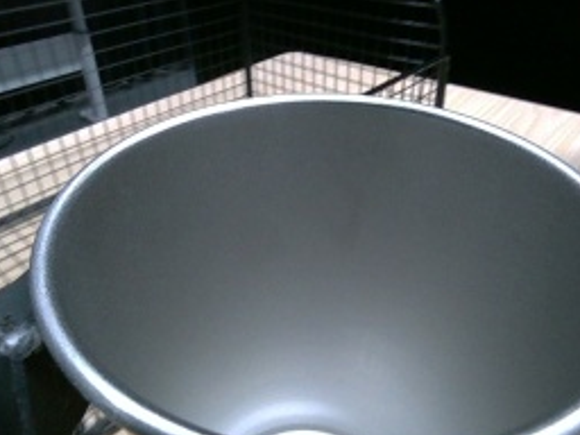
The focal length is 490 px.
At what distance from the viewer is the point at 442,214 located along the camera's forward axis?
95mm

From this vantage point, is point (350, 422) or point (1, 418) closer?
point (1, 418)

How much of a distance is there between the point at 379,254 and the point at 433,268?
1.3 centimetres

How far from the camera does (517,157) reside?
3.23 inches

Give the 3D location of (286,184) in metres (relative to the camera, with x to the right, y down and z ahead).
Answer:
(-0.001, -0.007, 0.102)

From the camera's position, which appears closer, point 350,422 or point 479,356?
point 479,356

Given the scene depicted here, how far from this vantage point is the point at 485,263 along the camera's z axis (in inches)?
3.52

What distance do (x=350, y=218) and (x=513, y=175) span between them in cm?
3.4

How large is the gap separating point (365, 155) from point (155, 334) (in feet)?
0.178

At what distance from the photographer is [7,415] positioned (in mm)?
64

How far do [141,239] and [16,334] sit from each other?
0.095 feet

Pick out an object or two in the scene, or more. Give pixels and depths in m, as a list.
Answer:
- cup [345,273]: 0.114 m

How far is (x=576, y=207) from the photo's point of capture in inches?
2.88

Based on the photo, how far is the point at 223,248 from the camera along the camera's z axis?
0.337 feet

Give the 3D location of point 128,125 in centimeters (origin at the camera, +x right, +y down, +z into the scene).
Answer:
(-16.8, -9.5, 50.4)

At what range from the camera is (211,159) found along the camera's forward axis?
9.3cm

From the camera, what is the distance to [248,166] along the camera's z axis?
98mm

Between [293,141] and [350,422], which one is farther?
[350,422]
